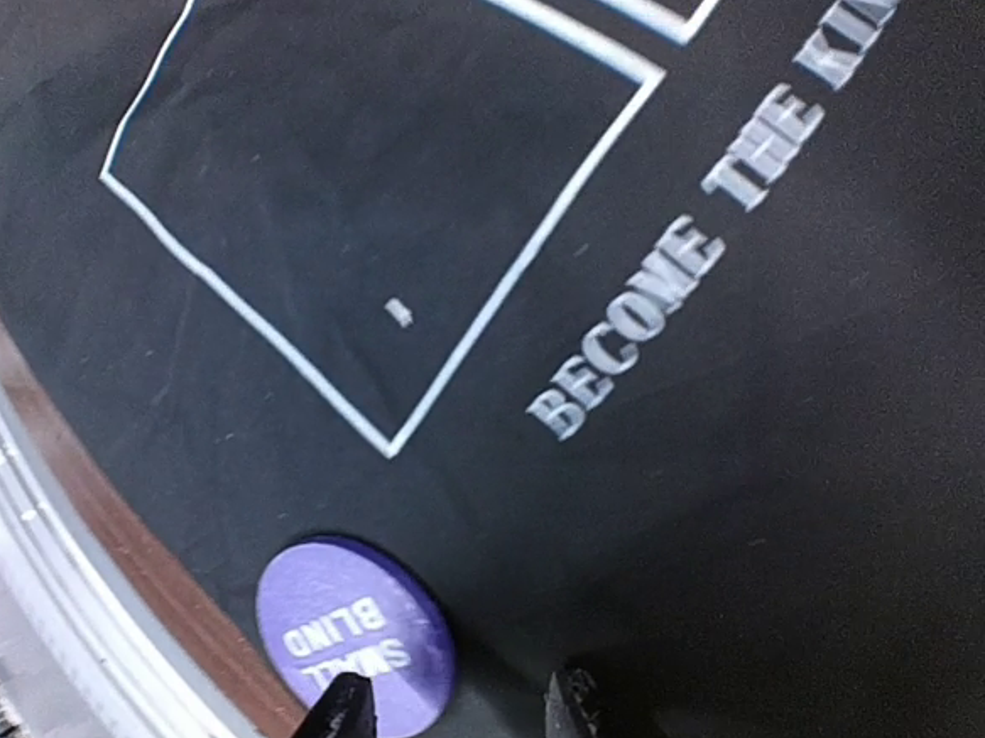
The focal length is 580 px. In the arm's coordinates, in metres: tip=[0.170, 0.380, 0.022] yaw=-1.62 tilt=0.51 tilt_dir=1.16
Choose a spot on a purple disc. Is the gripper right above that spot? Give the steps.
Purple disc: pixel (340, 607)
Going straight down, the gripper lands at: (474, 682)
Error right in the image ~ -0.028 m
Error up in the image ~ 0.010 m
Image right, in the arm's axes = (cos(yaw), sin(yaw)) = (cos(-1.62), sin(-1.62)) = (-0.049, -0.999)
Image up, in the arm's axes = (-sin(yaw), cos(yaw)) = (0.999, -0.049)
Move = error right * image right + error up * image up = -0.028 * (-0.049, -0.999) + 0.010 * (0.999, -0.049) = (0.011, 0.027) m
Target = tip + move = (0.170, 0.380) + (0.011, 0.027) = (0.181, 0.407) m
Distance to move = sqrt(0.011**2 + 0.027**2) = 0.029 m
Lined up (within 0.02 m)? 0.029 >= 0.02, so no
